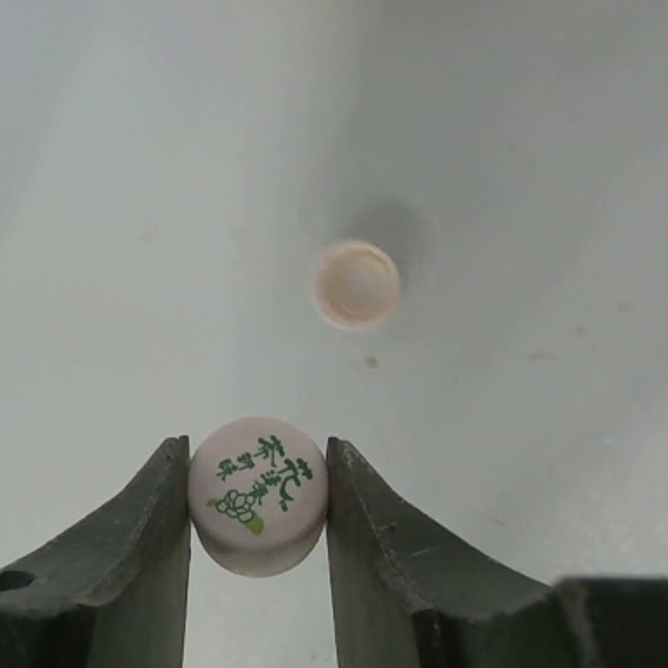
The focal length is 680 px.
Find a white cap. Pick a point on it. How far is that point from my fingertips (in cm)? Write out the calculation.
Where the fingertips would meet: at (260, 454), depth ≈ 14.9 cm
White cap: at (255, 472), depth ≈ 13.3 cm
Ahead = object depth - fingertip depth = 13.3 - 14.9 = -1.6 cm
Right of the fingertips ≈ -0.1 cm
Down from the fingertips ≈ 0.2 cm
Straight-line distance = √(ahead² + right² + down²) = √((-1.6)² + (-0.1)² + 0.2²) = 1.6 cm
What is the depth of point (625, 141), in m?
0.214
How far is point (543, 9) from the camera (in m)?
0.216
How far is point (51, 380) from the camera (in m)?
0.306
